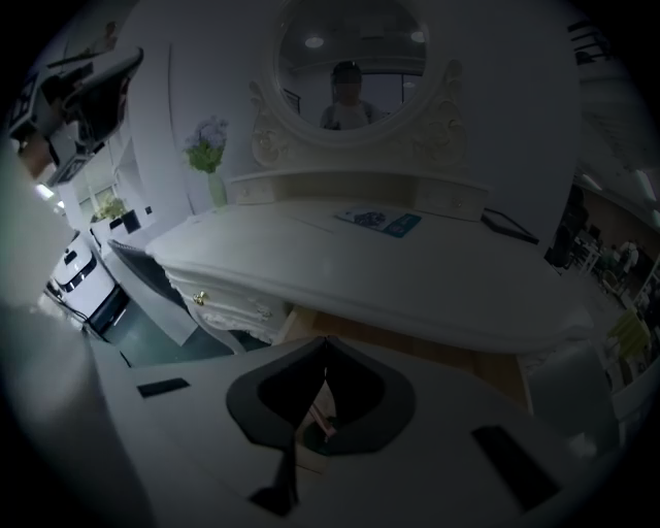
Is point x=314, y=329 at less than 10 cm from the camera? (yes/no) no
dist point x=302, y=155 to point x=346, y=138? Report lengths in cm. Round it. 15 cm
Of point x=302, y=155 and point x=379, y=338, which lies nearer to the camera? point x=379, y=338
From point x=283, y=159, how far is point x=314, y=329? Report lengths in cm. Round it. 51 cm
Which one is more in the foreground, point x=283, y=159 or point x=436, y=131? point x=436, y=131
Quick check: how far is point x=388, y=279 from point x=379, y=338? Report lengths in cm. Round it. 13 cm
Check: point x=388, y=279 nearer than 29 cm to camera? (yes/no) yes
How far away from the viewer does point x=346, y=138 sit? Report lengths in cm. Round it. 36 cm
